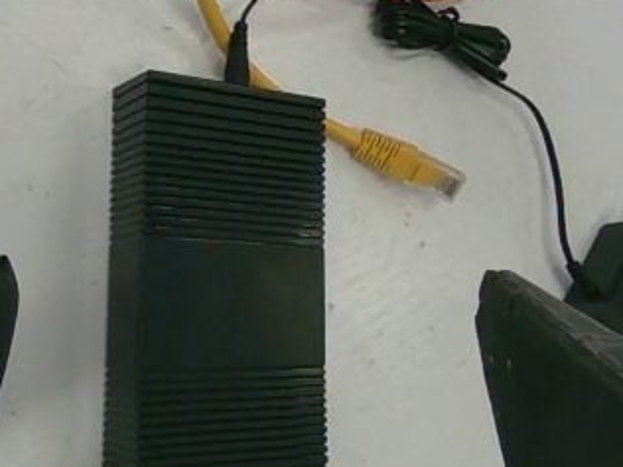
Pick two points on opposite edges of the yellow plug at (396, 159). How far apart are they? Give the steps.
Actual span: about 4.5 cm
Opposite edges: (355, 143), (461, 184)
Span in the image = sqrt((461 - 355)^2 + (184 - 143)^2) = 114 px
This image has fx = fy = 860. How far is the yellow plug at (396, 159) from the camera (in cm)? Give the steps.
Distance = focal length * actual span / span in the image = 860 * 4.5 / 114 = 33.9 cm
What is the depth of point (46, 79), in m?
0.266
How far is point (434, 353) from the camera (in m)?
0.333
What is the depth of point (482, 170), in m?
0.360
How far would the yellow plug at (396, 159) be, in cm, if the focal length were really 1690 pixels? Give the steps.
Distance = focal length * actual span / span in the image = 1690 * 4.5 / 114 = 66.7 cm
